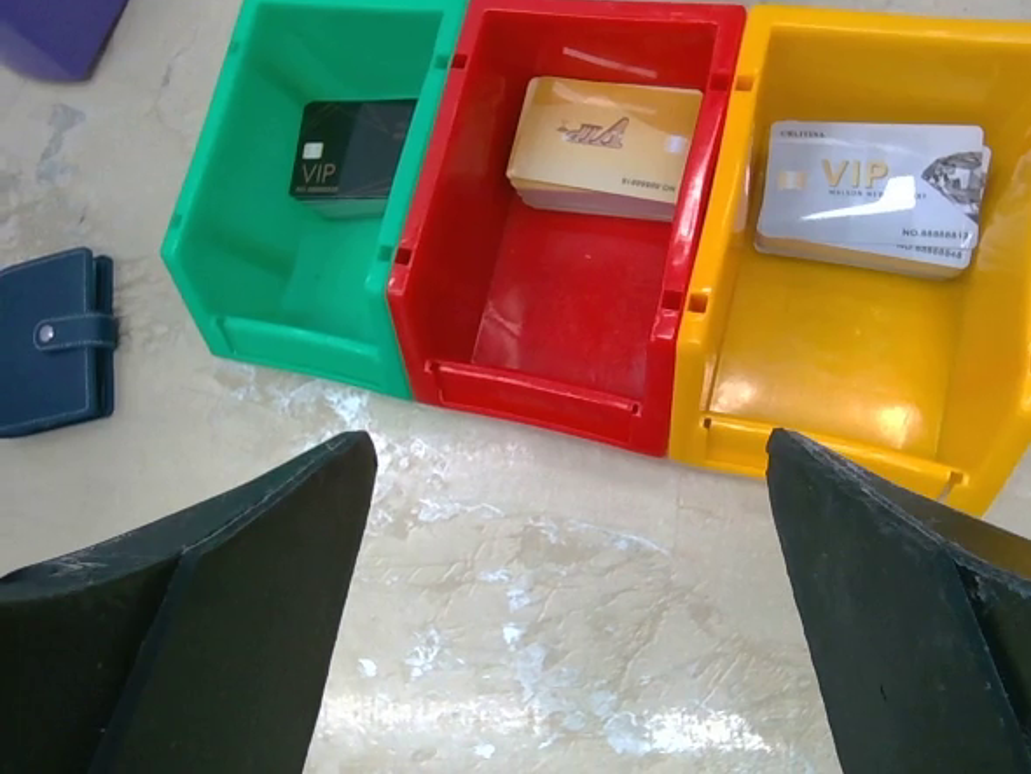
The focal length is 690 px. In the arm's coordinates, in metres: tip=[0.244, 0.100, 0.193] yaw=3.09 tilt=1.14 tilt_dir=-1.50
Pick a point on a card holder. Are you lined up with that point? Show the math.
Card holder: pixel (56, 297)
Going straight down, the gripper lands at: (675, 496)
Error right in the image ≈ -0.359 m
Error up in the image ≈ 0.120 m
Image right, in the arm's axes = (cos(yaw), sin(yaw)) = (cos(3.09), sin(3.09)) = (-0.999, 0.052)
Image up, in the arm's axes = (-sin(yaw), cos(yaw)) = (-0.052, -0.999)
Move = error right × image right + error up × image up = -0.359 × (-0.999, 0.052) + 0.120 × (-0.052, -0.999) = (0.352, -0.139) m
Target = tip + move = (0.244, 0.100) + (0.352, -0.139) = (0.596, -0.039) m
Distance to move = √(0.352² + (-0.139)²) = 0.378 m
Lined up (within 0.02 m)? 0.378 ≥ 0.02, so no
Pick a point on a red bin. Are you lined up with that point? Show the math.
Red bin: pixel (537, 315)
Going straight down, the gripper lands at: (675, 496)
Error right in the image ≈ -0.065 m
Error up in the image ≈ 0.090 m
Image right, in the arm's axes = (cos(yaw), sin(yaw)) = (cos(3.09), sin(3.09)) = (-0.999, 0.052)
Image up, in the arm's axes = (-sin(yaw), cos(yaw)) = (-0.052, -0.999)
Move = error right × image right + error up × image up = -0.065 × (-0.999, 0.052) + 0.090 × (-0.052, -0.999) = (0.060, -0.093) m
Target = tip + move = (0.244, 0.100) + (0.060, -0.093) = (0.304, 0.007) m
Distance to move = √(0.060² + (-0.093)²) = 0.111 m
Lined up (within 0.02 m)? 0.111 ≥ 0.02, so no
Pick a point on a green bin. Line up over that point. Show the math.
Green bin: pixel (282, 283)
Going straight down, the gripper lands at: (675, 496)
Error right in the image ≈ -0.211 m
Error up in the image ≈ 0.118 m
Image right, in the arm's axes = (cos(yaw), sin(yaw)) = (cos(3.09), sin(3.09)) = (-0.999, 0.052)
Image up, in the arm's axes = (-sin(yaw), cos(yaw)) = (-0.052, -0.999)
Move = error right × image right + error up × image up = -0.211 × (-0.999, 0.052) + 0.118 × (-0.052, -0.999) = (0.205, -0.129) m
Target = tip + move = (0.244, 0.100) + (0.205, -0.129) = (0.449, -0.029) m
Distance to move = √(0.205² + (-0.129)²) = 0.242 m
Lined up to begin with (within 0.02 m)? 0.242 ≥ 0.02, so no
